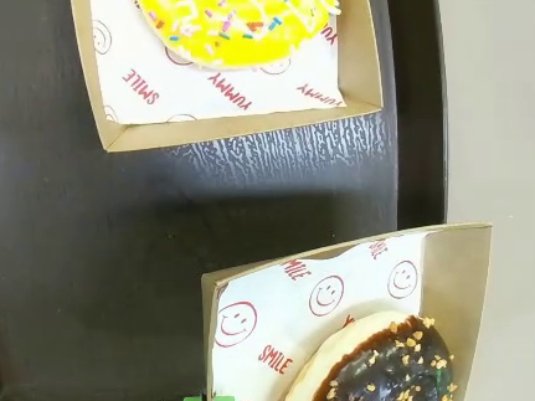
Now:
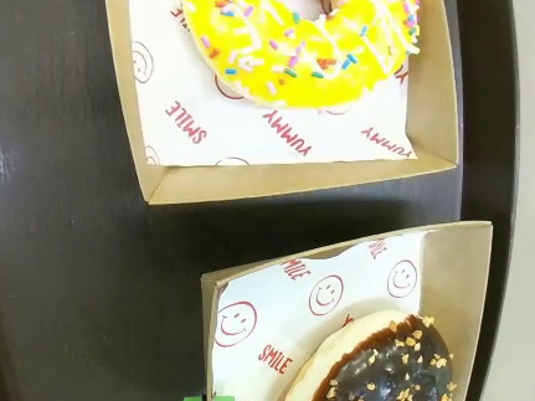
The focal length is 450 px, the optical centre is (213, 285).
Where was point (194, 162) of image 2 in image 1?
[149, 120]
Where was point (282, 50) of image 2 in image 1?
[216, 17]
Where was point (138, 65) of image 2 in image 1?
[98, 39]
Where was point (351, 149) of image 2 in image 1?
[287, 103]
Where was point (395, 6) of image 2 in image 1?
out of view
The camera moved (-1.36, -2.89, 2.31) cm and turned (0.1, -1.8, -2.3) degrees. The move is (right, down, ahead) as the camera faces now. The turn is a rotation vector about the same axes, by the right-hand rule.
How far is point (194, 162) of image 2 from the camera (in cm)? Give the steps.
In image 1: (149, 120)
Lens distortion: too large to triangulate
Depth by eye: about 18.7 cm
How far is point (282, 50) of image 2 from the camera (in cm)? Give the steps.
In image 1: (216, 17)
Lens distortion: too large to triangulate
Depth by eye: about 14.5 cm
